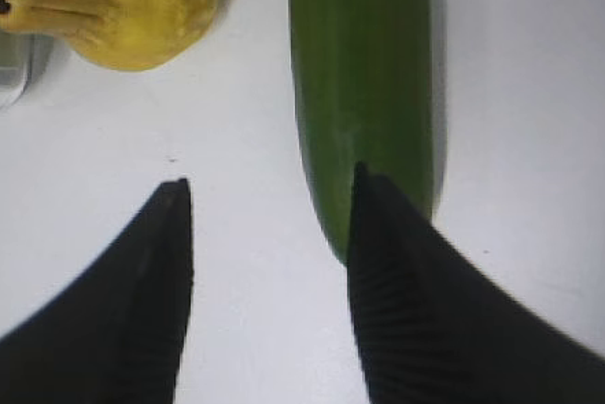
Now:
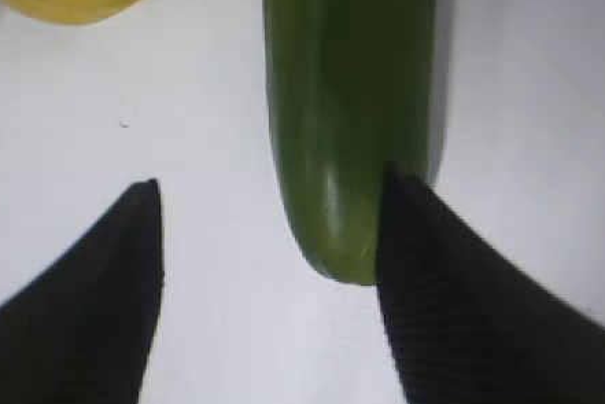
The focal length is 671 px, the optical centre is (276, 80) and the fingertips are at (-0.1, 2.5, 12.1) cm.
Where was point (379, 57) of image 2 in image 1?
[389, 78]
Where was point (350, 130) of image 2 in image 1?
[369, 140]
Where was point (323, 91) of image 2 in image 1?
[345, 109]
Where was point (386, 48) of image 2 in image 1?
[394, 71]
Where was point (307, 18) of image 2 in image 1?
[330, 49]
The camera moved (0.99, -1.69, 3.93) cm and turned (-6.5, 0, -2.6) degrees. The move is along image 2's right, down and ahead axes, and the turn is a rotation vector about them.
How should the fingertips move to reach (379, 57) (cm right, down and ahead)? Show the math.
Same point in image 1: (389, 78)
Lens distortion: small
Without the rotation = (389, 78) rotated by (6.5, 0, 2.6) degrees = (391, 7)
Shift in y = 7 − 57 = -50 px
Pixels from centre = 7 − 80 = -73 px
Depth = (focal length × move down − pixels from centre × move ahead) ÷ shift = (671 × (-1.69) − (-73) × 3.93) ÷ (-50) = (-1133.99 − (-286.89)) ÷ (-50) = -847.1 ÷ (-50) = 16.9 cm
Right of the camera = (x − centre x) × depth ÷ focal length = (379 − 276) × 16.9 ÷ 671 = 2.6 cm
Down from the camera = (y − centre y) × depth ÷ focal length = (57 − 80) × 16.9 ÷ 671 = -0.6 cm
Offset = (right, down, depth) − fingertips = (2.6, -0.6, 16.9) − (-0.1, 2.5, 12.1) = (2.7, -3.1, 4.8) cm
Between the fingers? no
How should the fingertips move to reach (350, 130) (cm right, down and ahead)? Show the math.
Same point in image 1: (369, 140)
Lens distortion: small
Without the rotation = (369, 140) rotated by (6.5, 0, 2.6) degrees = (368, 68)
Shift in y = 68 − 130 = -62 px
Pixels from centre = 68 − 80 = -12 px
Depth = (focal length × move down − pixels from centre × move ahead) ÷ shift = (671 × (-1.69) − (-12) × 3.93) ÷ (-62) = (-1133.99 − (-47.16)) ÷ (-62) = -1086.83 ÷ (-62) = 17.5 cm
Right of the camera = (x − centre x) × depth ÷ focal length = (350 − 276) × 17.5 ÷ 671 = 1.9 cm
Down from the camera = (y − centre y) × depth ÷ focal length = (130 − 80) × 17.5 ÷ 671 = 1.3 cm
Offset = (right, down, depth) − fingertips = (1.9, 1.3, 17.5) − (-0.1, 2.5, 12.1) = (2.0, -1.2, 5.4) cm
Between the fingers? no
